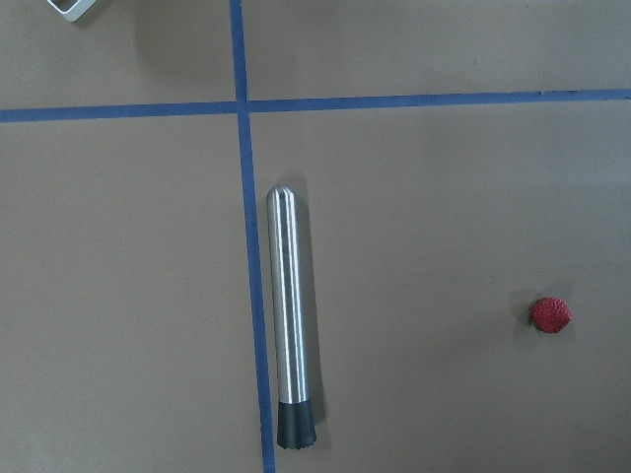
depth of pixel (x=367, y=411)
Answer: ~39 cm
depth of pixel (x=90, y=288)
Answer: ~37 cm
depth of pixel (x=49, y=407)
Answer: ~36 cm
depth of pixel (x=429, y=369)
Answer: ~40 cm
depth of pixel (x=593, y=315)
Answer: ~42 cm
